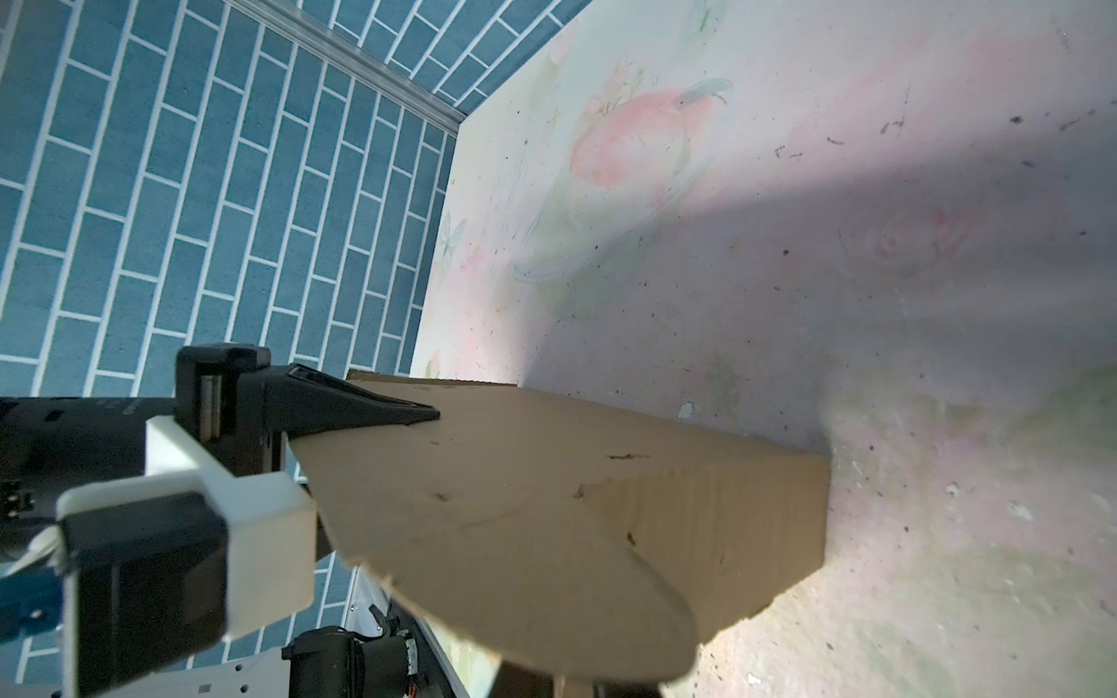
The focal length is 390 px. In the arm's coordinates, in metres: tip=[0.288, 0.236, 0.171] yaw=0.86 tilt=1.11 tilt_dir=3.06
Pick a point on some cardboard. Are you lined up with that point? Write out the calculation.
Cardboard: pixel (669, 522)
Where the gripper would land, going straight down: (702, 569)
Gap right in the picture ≈ 0.003 m
Gap up in the picture ≈ 0.013 m
Picture right, in the arm's axes = (cos(yaw), sin(yaw)) = (cos(0.86), sin(0.86)) = (0.652, 0.758)
Picture up, in the arm's axes = (-sin(yaw), cos(yaw)) = (-0.758, 0.652)
Move = gap right · picture right + gap up · picture up = 0.003 · (0.652, 0.758) + 0.013 · (-0.758, 0.652) = (-0.008, 0.011) m
New position = tip + move = (0.288, 0.236) + (-0.008, 0.011) = (0.280, 0.247) m
Distance to move = √((-0.008)² + 0.011²) = 0.014 m
Lined up (within 0.02 m)? 0.014 < 0.02, so yes
